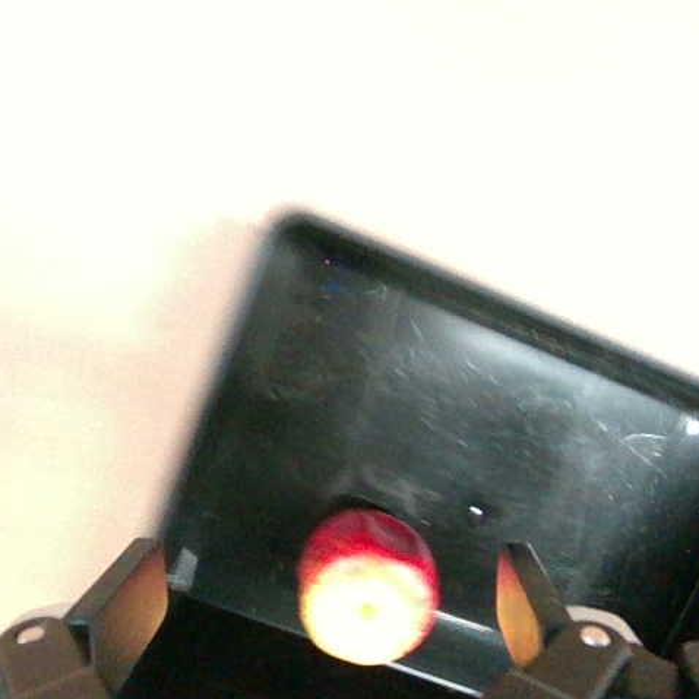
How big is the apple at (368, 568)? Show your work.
Physical span: about 7.8 cm
Endpoints: (368, 509), (368, 664)
Apparent span = 664 - 509 = 155 px
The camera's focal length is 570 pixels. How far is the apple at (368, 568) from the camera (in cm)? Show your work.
Distance from the camera = focal length * physical span / apparent span = 570 * 7.8 / 155 = 28.7 cm
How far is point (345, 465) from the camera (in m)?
0.332
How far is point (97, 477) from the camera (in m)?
0.332
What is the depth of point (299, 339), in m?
0.321
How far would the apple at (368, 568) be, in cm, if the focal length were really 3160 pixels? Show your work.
Distance from the camera = focal length * physical span / apparent span = 3160 * 7.8 / 155 = 159.0 cm
